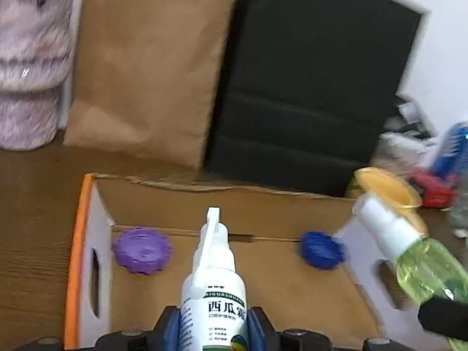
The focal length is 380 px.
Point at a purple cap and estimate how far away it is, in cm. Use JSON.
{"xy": [141, 248], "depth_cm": 36.1}
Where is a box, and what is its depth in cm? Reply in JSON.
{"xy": [266, 223], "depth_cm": 43.9}
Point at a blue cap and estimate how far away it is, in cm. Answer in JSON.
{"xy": [320, 248], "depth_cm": 43.2}
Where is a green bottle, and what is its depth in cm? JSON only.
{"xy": [426, 269], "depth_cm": 17.2}
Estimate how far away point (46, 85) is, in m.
0.442
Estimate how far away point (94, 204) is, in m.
0.344
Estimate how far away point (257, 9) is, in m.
0.419
